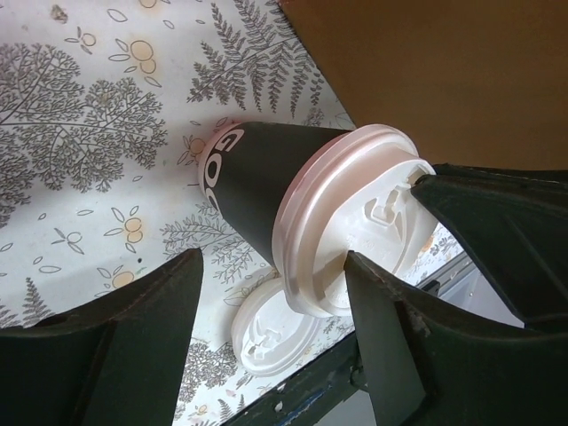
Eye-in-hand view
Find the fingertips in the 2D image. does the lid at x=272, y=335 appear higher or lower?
lower
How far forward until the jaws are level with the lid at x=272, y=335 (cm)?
about 3.5 cm
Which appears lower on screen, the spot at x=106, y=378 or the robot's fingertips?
the spot at x=106, y=378
